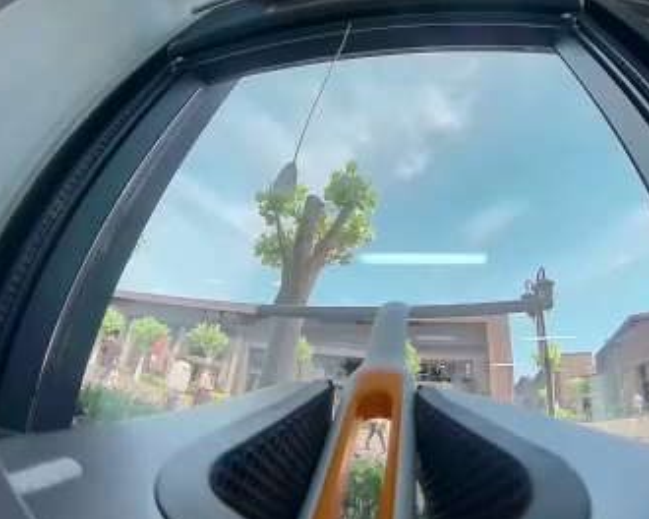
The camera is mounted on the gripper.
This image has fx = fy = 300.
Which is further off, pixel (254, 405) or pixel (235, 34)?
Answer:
Pixel (235, 34).
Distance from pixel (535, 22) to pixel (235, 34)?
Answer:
55.6 centimetres.
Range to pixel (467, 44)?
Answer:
41.4 centimetres.
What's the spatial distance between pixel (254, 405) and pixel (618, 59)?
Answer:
52.1 centimetres.
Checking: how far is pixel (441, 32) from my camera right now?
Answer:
39.5 centimetres.
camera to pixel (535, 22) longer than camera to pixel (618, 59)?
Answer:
Yes.
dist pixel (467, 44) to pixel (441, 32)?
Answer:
6.1 centimetres.
